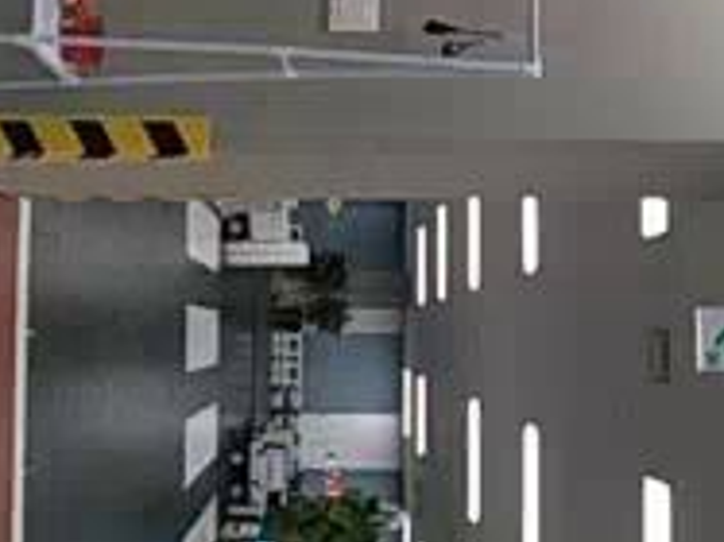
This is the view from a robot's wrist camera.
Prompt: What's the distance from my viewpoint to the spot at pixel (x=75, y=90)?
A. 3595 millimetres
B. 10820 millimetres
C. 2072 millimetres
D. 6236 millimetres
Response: C.

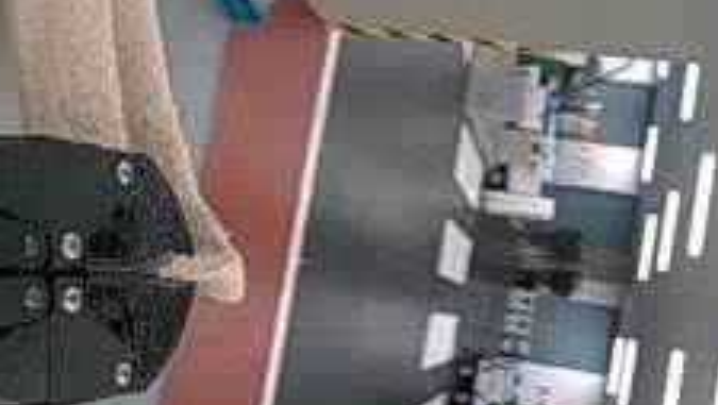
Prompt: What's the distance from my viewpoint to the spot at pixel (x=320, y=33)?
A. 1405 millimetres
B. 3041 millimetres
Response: B.

